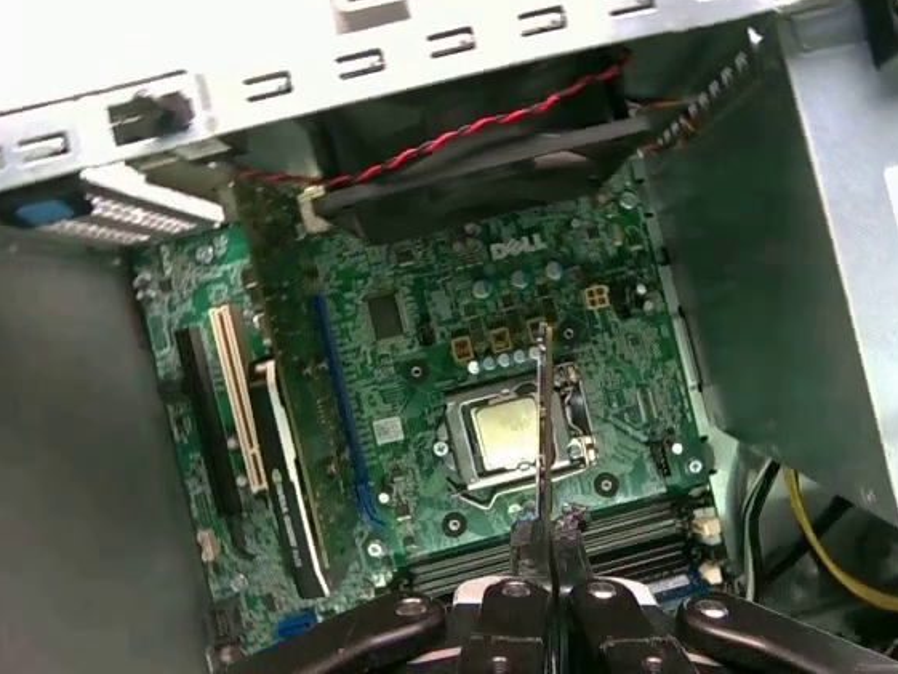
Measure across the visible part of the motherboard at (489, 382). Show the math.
Physical span ~ 24.5 cm
Edge pixels: (172, 431), (680, 354)
Span in the image = sqrt((680 - 172)**2 + (431 - 354)**2) = 514 px
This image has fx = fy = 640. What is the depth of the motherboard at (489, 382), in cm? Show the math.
Distance = focal length * physical span / span in the image = 640 * 24.5 / 514 = 30.5 cm
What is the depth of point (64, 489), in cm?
22.9
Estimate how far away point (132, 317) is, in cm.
29.5
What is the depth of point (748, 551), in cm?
30.2
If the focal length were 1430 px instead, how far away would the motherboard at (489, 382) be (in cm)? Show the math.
Distance = focal length * physical span / span in the image = 1430 * 24.5 / 514 = 68.2 cm
